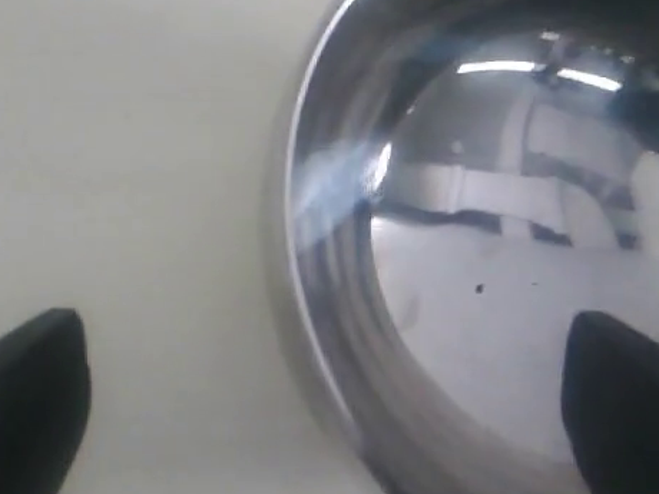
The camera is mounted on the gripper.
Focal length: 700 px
Q: How far is the spot at pixel (27, 55) from me, looking through this camera?
A) 19 cm
B) 38 cm
A: A) 19 cm
Q: Tell me how far it is between the spot at pixel (320, 401) and the spot at pixel (102, 146).
A) 18 cm
B) 38 cm
C) 79 cm
D) 9 cm
A: D) 9 cm
Q: Distance of the spot at pixel (93, 334) from camera < 8 cm?
A) Yes
B) No
A: B) No
Q: What is the distance between the camera and the spot at pixel (121, 308)?
A) 18 cm
B) 11 cm
C) 7 cm
D) 4 cm
A: A) 18 cm
Q: Next: the spot at pixel (207, 0) or the spot at pixel (219, 457), which is closer to the camera?
A) the spot at pixel (219, 457)
B) the spot at pixel (207, 0)
A: A) the spot at pixel (219, 457)
Q: Give me the range from the camera to the spot at pixel (102, 146).
A) 9 cm
B) 2 cm
C) 19 cm
D) 4 cm
A: C) 19 cm
